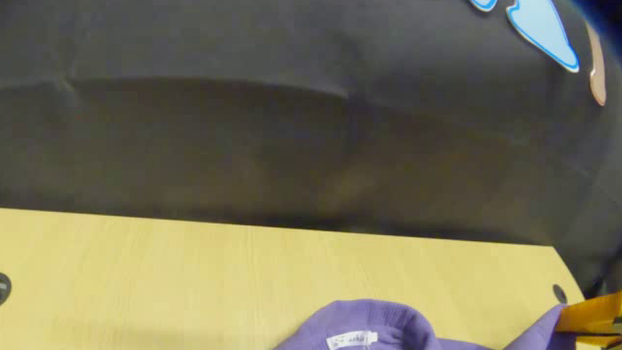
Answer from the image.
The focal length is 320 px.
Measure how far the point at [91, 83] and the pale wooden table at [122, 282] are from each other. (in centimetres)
27.5 cm
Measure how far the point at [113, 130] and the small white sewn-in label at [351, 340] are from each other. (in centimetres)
38.8 cm
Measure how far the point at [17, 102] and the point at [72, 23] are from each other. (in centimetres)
14.9 cm
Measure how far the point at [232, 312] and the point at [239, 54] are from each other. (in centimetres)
31.7 cm
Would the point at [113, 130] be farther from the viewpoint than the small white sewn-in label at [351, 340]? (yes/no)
yes
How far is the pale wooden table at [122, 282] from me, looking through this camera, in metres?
0.245 m
